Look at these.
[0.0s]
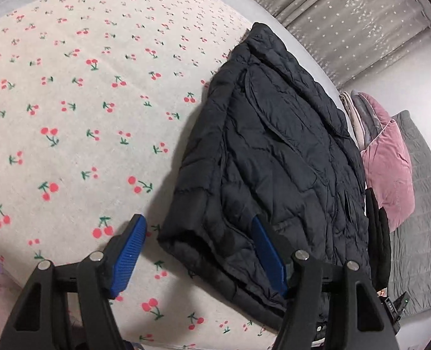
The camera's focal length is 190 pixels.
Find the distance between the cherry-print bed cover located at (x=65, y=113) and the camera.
10.1 centimetres
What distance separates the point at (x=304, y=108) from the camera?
33.5 centimetres
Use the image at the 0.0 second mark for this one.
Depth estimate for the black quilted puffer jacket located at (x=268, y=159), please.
19.2 centimetres
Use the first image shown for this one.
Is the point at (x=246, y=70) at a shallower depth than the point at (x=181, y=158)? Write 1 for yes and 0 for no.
0
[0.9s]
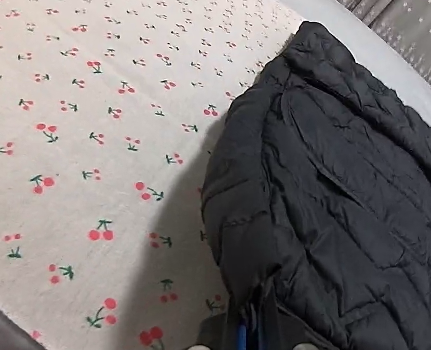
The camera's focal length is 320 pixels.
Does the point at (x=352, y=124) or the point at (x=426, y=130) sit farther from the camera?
The point at (x=426, y=130)
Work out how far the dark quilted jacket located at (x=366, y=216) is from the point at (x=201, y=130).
15.0 centimetres
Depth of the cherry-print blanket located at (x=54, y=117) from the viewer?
18.5 centimetres
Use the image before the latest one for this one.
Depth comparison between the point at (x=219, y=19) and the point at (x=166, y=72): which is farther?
The point at (x=219, y=19)
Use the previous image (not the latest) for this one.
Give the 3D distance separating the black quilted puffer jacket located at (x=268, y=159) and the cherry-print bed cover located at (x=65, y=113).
18.8 centimetres
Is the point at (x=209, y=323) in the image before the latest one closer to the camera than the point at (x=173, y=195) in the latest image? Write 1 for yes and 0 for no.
1
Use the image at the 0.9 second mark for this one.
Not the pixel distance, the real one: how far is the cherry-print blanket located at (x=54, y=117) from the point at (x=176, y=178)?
9.1 centimetres
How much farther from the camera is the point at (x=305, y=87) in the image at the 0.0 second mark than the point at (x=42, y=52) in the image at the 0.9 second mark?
15.1 centimetres
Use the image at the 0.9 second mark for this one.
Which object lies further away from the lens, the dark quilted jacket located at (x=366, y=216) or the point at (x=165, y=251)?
The dark quilted jacket located at (x=366, y=216)
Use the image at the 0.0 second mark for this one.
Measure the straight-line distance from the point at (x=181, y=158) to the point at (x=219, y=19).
39.9 centimetres
